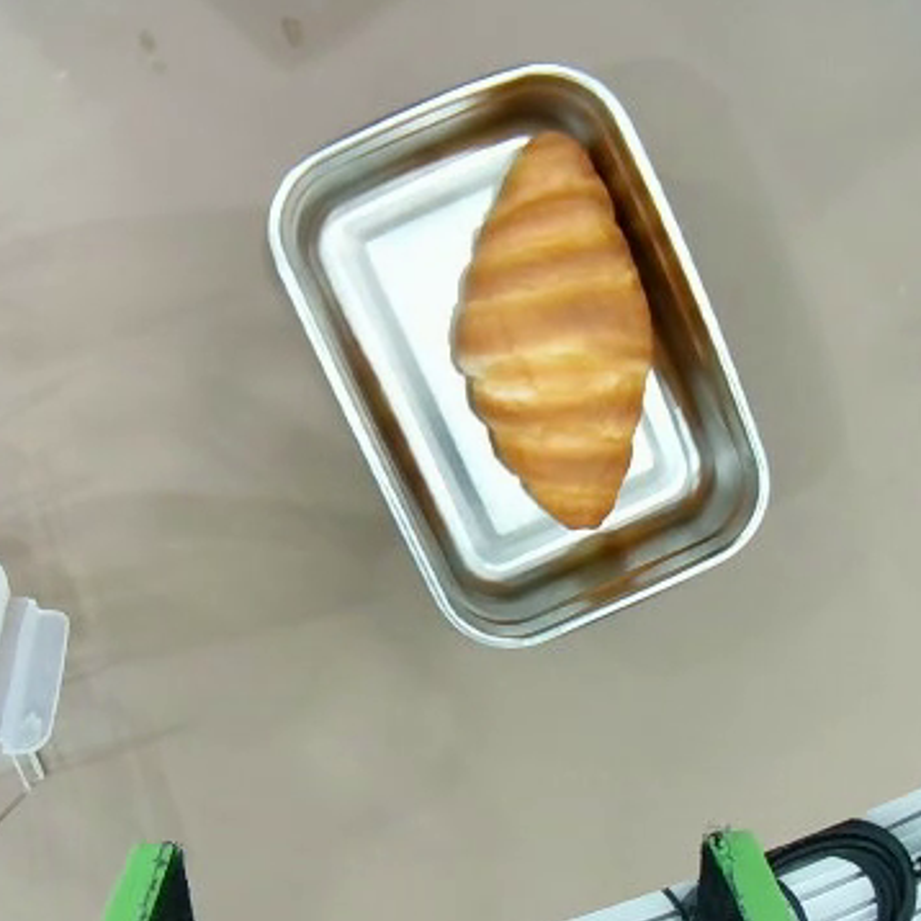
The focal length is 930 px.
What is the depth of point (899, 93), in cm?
32.0
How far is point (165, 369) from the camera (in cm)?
35.5
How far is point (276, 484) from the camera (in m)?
0.369
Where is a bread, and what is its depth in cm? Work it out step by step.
Location: (554, 335)
Edges: (459, 310), (651, 347)
Span in the image = √((651 - 459)² + (347 - 310)²) = 196 px
True span ≈ 6.9 cm
Distance from the camera = focal length · true span / span in the image = 930 · 6.9 / 196 = 32.7 cm
